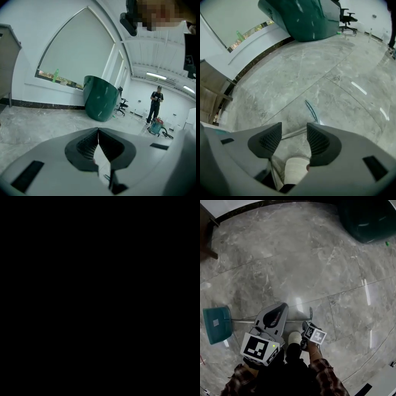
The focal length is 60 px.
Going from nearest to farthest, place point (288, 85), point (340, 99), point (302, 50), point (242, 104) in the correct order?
point (340, 99) → point (288, 85) → point (242, 104) → point (302, 50)

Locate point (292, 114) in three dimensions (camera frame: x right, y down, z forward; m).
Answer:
(-0.024, 0.070, 0.247)

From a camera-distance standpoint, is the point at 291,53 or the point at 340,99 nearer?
the point at 340,99

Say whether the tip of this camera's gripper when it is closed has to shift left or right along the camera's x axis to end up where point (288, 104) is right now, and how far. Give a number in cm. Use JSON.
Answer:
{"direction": "left", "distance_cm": 2.5}

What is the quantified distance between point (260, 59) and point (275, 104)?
39.52 inches

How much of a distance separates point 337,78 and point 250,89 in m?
0.684

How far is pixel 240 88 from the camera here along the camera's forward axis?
54.9cm

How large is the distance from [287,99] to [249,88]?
0.464m

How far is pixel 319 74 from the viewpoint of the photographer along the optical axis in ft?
1.009

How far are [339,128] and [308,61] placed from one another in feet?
1.452

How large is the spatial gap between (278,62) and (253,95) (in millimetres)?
399

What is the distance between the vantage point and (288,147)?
183 millimetres

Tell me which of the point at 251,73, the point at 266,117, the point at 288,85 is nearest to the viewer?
the point at 266,117

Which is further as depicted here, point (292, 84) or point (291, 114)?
point (292, 84)

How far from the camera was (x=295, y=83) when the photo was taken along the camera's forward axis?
0.318 metres

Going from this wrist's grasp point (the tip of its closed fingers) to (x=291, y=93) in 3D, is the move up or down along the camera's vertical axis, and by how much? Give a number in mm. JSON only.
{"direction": "up", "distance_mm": 75}

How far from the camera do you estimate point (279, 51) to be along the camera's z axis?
2.286 ft

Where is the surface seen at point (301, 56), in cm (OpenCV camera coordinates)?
(3.9, -37.1, 44.5)

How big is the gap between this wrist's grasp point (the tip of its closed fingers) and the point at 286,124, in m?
0.143

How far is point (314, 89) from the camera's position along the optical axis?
0.273 meters

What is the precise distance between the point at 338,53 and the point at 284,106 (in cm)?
57.0

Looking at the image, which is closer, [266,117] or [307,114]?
[307,114]

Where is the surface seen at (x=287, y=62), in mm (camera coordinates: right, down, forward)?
(-91, -312, 452)

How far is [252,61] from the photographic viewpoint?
70.7 cm

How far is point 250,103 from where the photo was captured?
35.2cm

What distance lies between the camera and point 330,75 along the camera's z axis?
285 millimetres

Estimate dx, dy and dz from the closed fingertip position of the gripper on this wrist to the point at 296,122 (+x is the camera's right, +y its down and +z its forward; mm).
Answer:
(12, 51, 120)
